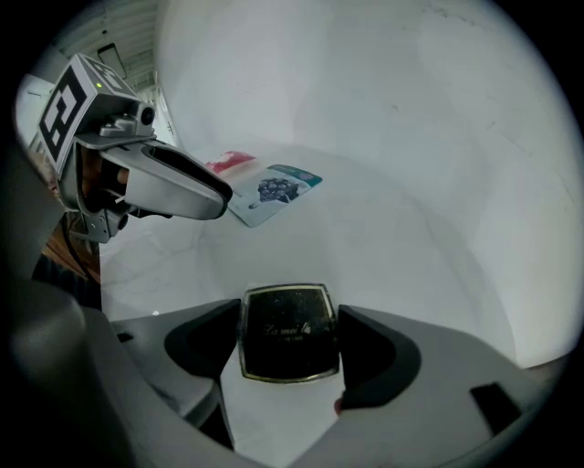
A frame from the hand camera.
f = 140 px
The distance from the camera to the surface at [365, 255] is 13.0 cm.
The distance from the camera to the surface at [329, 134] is 26.0 cm.
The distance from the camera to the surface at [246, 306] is 10.1 cm.
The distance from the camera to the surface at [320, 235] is 15.1 cm.
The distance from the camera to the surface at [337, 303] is 10.6 cm.
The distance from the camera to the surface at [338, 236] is 14.8 cm.
